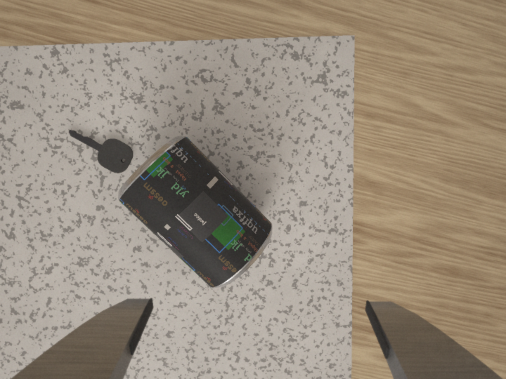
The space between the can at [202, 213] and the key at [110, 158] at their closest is 1.8 cm.
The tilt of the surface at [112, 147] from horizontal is 0°.
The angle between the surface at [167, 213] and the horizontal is 12°.
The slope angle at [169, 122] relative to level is 0°.
